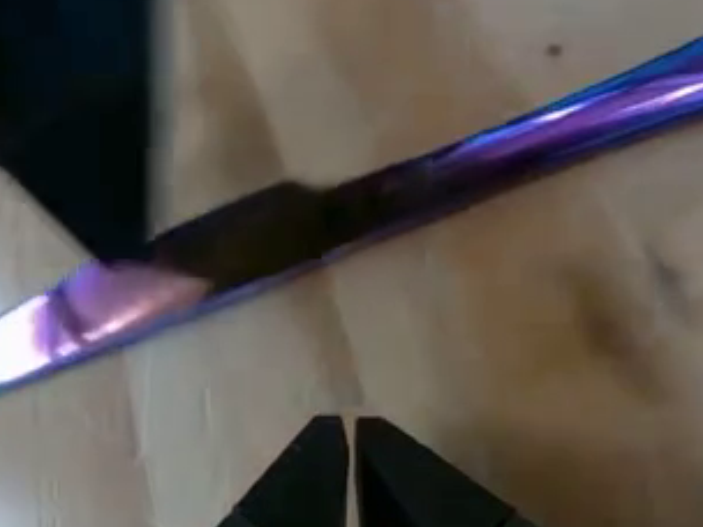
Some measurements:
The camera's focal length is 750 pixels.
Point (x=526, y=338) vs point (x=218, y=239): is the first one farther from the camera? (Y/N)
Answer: N
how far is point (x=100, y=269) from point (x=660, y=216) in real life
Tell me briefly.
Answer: They're about 9.1 cm apart.
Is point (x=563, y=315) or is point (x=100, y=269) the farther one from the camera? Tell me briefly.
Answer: Point (x=100, y=269), it's more distant.
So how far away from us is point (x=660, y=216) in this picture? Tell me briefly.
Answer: Maybe 9.8 cm.
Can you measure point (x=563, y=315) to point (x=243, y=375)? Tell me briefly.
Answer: About 4.6 cm apart.
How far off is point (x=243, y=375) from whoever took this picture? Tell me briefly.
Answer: Looks like 11.1 cm.
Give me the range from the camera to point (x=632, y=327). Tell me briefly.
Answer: Maybe 9.3 cm.
